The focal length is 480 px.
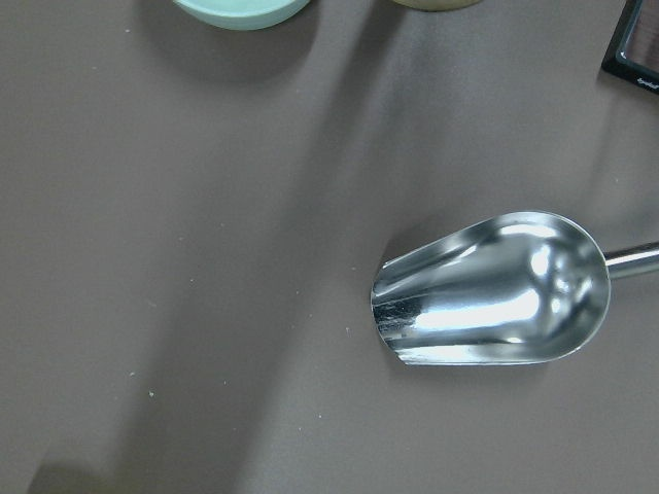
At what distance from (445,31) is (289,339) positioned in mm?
254

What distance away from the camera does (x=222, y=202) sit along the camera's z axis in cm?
34.2

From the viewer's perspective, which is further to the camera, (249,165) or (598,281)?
(249,165)

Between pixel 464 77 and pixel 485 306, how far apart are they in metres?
0.168

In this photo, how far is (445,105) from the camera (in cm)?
35.0

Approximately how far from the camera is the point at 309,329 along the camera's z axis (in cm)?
33.7

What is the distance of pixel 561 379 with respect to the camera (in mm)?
337

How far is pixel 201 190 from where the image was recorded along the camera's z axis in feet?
1.125

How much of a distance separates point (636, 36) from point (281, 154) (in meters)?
0.274

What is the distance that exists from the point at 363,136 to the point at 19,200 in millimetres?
252

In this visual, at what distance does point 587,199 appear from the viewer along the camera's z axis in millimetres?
347

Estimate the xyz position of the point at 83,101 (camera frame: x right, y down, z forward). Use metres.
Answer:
(-0.180, -0.105, 0.346)

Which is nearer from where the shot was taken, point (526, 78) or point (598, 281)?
point (598, 281)

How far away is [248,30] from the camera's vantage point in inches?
13.85

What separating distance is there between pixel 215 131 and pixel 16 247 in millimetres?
163

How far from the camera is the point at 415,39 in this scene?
35.4 centimetres

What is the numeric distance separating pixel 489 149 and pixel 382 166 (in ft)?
0.261

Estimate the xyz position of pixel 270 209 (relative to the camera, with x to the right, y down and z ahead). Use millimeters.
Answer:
(-44, -26, 343)

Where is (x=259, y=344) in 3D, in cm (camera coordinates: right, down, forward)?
(-5.0, 7.0, 33.6)

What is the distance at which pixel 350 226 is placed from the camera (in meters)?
0.343
